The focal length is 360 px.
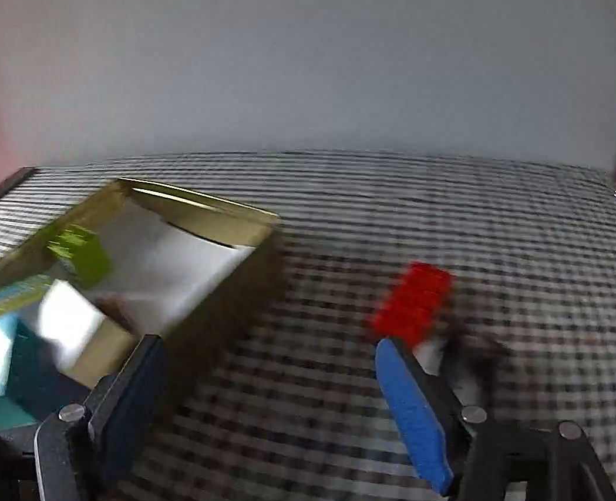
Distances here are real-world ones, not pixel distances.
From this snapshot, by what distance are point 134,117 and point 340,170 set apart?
32.8 centimetres

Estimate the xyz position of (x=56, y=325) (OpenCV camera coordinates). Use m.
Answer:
(-0.144, 0.045, 0.168)

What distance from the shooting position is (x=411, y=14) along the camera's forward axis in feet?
1.069

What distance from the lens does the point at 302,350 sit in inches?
8.23

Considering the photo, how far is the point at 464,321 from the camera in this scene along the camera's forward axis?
0.708ft

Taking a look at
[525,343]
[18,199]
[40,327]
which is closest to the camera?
[40,327]

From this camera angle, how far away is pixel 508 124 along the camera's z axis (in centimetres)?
37.4

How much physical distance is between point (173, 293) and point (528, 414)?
245 millimetres

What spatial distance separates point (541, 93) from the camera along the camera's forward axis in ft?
1.110

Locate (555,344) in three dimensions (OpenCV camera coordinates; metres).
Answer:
(0.164, 0.061, 0.190)

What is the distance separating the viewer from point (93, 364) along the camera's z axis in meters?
0.157

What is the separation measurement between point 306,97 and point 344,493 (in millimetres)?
405

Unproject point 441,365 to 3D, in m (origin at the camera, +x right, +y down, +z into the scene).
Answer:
(0.063, 0.053, 0.154)

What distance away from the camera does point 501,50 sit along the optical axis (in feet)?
1.061

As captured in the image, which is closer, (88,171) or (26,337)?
(26,337)

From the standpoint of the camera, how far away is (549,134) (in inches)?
14.37

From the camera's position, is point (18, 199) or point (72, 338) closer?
point (72, 338)

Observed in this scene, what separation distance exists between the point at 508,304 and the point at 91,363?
10.28 inches

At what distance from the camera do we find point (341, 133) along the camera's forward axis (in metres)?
0.433

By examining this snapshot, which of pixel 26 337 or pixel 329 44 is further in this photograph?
pixel 329 44

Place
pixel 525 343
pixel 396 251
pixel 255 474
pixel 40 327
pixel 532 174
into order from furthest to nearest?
pixel 532 174 > pixel 396 251 > pixel 525 343 > pixel 40 327 > pixel 255 474

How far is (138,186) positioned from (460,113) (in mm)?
365

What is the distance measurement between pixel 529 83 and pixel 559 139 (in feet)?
0.277
